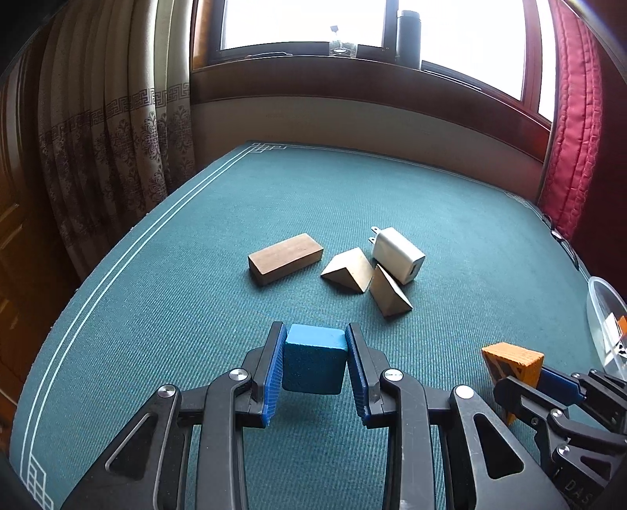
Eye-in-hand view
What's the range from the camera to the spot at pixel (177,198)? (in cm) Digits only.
29.7

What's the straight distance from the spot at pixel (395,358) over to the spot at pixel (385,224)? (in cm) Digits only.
16.7

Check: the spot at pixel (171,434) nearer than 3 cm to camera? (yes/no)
No

